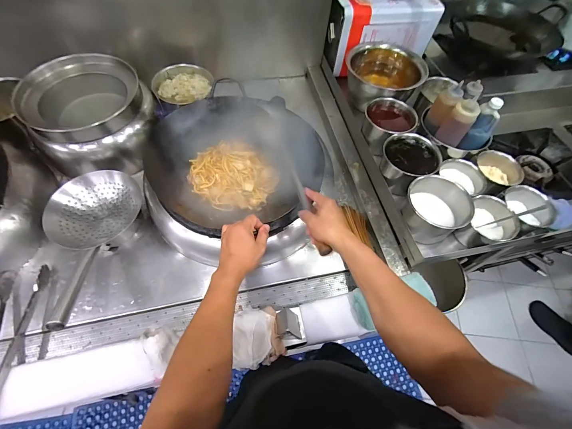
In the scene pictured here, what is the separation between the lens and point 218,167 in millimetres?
790

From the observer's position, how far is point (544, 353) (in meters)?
1.467

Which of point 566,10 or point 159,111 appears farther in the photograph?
point 566,10

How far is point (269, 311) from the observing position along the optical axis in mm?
658

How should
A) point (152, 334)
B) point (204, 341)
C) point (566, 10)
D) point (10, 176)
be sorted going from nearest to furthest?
point (204, 341) → point (152, 334) → point (10, 176) → point (566, 10)

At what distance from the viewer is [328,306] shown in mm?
689

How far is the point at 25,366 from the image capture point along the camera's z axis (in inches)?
23.86

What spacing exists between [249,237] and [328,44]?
925mm

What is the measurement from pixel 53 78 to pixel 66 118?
0.108 m

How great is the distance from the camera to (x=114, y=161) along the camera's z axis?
873 mm

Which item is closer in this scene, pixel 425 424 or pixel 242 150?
pixel 425 424

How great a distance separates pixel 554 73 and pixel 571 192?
67.6 cm

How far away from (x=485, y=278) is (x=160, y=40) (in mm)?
2230

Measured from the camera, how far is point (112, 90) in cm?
88.6

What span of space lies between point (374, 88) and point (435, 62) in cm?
38.5

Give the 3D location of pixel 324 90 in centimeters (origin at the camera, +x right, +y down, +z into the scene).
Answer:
(15.5, -49.8, 112.1)

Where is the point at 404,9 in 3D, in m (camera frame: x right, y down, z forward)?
(0.405, -0.704, 0.958)

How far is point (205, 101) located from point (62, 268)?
598 mm

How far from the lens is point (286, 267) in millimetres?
893

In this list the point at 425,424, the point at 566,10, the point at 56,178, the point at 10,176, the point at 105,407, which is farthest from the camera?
the point at 105,407

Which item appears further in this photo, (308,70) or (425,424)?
(308,70)

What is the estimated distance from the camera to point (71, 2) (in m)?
0.913

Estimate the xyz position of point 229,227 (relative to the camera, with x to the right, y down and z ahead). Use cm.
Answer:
(-11.0, 2.6, 54.7)
